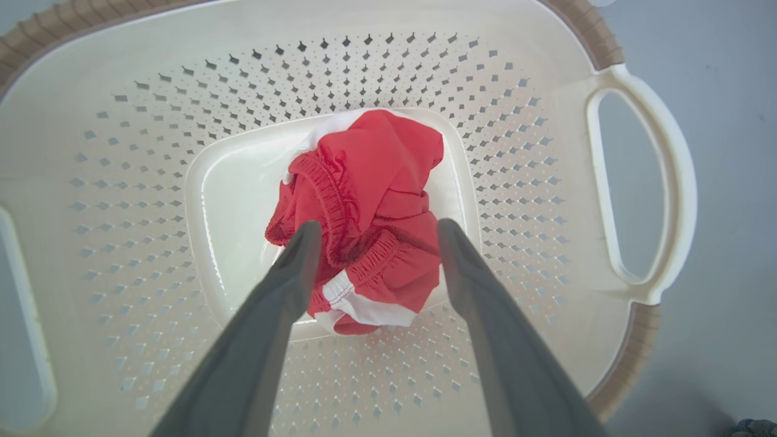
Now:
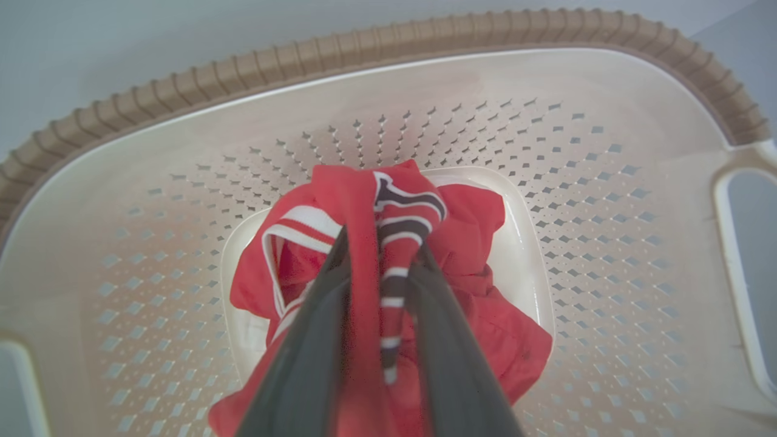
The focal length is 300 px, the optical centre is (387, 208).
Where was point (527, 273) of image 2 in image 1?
[462, 207]
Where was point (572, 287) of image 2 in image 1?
[495, 215]
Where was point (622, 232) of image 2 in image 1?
[529, 158]
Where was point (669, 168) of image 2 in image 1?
[559, 96]
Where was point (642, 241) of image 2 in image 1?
[542, 164]
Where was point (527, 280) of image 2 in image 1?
[462, 213]
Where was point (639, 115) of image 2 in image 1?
[536, 50]
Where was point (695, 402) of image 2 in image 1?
[572, 288]
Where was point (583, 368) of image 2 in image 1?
[499, 280]
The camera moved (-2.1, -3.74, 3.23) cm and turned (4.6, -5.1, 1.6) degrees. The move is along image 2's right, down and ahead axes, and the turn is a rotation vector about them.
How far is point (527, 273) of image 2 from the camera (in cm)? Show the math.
Match in image 1: (462, 207)
Lens distortion: small
Without the rotation = (462, 207) rotated by (-4.6, 5.1, -1.6) degrees = (492, 229)
Disparity in y = 229 − 273 = -44 px
Pixels from centre = 229 − 208 = 21 px
Depth = (focal length × move down − pixels from centre × move ahead) ÷ disparity = (300 × (-3.74) − 21 × 3.23) ÷ (-44) = (-1122 − 67.83) ÷ (-44) = -1189.83 ÷ (-44) = 27.0 cm
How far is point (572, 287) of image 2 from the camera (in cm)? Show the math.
Match in image 1: (495, 215)
Lens distortion: small
Without the rotation = (495, 215) rotated by (-4.6, 5.1, -1.6) degrees = (527, 236)
Disparity in y = 236 − 287 = -51 px
Pixels from centre = 236 − 208 = 28 px
Depth = (focal length × move down − pixels from centre × move ahead) ÷ disparity = (300 × (-3.74) − 28 × 3.23) ÷ (-51) = (-1122 − 90.44) ÷ (-51) = -1212.44 ÷ (-51) = 23.8 cm
